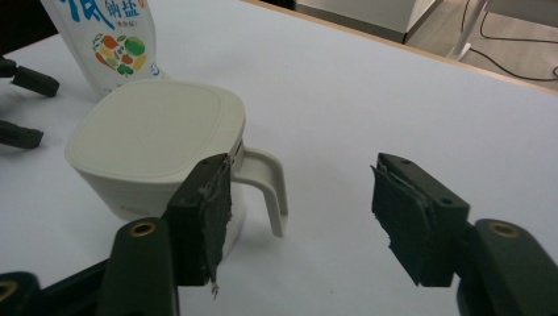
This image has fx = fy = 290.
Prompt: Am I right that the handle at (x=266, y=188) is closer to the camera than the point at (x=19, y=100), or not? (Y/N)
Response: Y

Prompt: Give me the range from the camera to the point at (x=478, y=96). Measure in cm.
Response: 34.1 cm

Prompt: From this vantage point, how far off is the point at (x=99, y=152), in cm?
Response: 14.5 cm

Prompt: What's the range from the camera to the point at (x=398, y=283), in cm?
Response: 20.6 cm

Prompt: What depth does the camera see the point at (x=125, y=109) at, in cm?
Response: 16.5 cm

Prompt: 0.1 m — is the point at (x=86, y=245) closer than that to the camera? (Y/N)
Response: N

